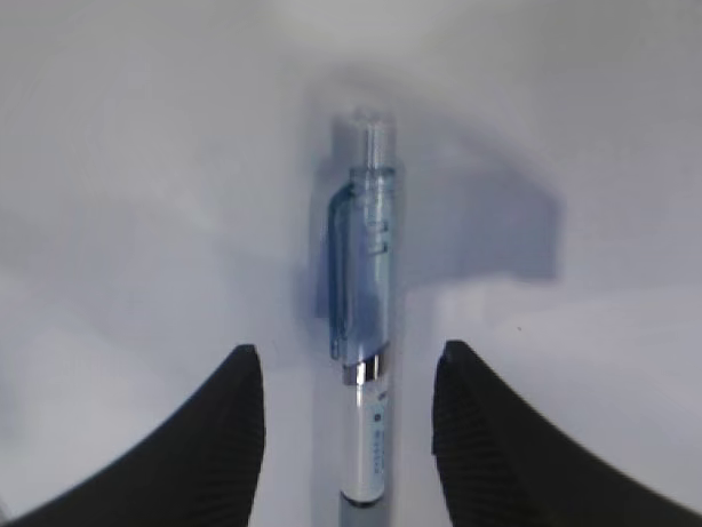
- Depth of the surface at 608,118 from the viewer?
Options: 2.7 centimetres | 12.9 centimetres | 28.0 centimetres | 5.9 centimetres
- 12.9 centimetres
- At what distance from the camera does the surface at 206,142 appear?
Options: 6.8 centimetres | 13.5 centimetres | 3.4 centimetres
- 13.5 centimetres
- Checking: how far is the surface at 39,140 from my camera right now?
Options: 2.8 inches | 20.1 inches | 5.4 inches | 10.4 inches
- 5.4 inches
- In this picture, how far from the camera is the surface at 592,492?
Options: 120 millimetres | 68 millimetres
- 68 millimetres
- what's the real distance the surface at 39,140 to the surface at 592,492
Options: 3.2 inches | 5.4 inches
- 5.4 inches
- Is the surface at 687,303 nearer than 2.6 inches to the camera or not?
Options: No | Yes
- No
